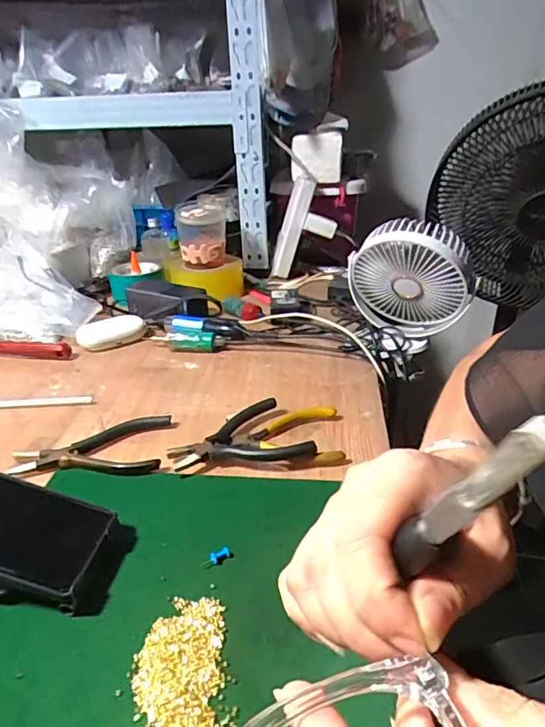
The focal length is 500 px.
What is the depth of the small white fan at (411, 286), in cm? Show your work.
Edge pixels: (347, 279), (475, 279)
Real size across the view ~ 16.8 cm
Size in pixels = 475 - 347 = 128 px
Distance from the camera = focal length * real size / size in pixels = 500 * 16.8 / 128 = 65.6 cm
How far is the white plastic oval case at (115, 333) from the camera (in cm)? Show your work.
Edge pixels: (76, 343), (145, 323)
Real size across the view ~ 10.5 cm
Size in pixels = sqrt((145 - 76)**2 + (343 - 323)**2) = 72 px
Distance from the camera = focal length * real size / size in pixels = 500 * 10.5 / 72 = 72.9 cm
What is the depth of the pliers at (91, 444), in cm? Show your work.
Edge pixels: (5, 472), (171, 416)
Real size across the view ~ 17.1 cm
Size in pixels = sqrt((171 - 5)**2 + (472 - 416)**2) = 175 px
Distance from the camera = focal length * real size / size in pixels = 500 * 17.1 / 175 = 48.9 cm
